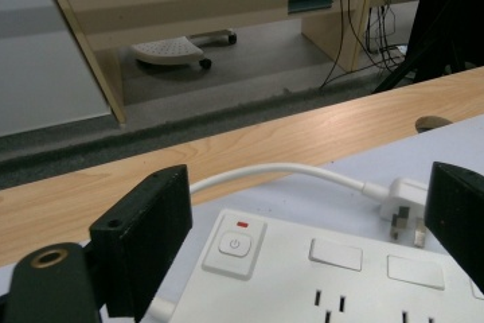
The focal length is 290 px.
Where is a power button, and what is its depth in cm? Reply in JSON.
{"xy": [235, 241], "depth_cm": 17.3}
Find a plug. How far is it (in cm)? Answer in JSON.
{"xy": [402, 206], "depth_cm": 19.2}
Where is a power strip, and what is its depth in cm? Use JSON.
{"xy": [284, 272], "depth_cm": 16.2}
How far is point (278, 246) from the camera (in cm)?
17.3
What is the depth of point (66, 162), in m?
1.171
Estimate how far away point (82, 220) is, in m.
0.240
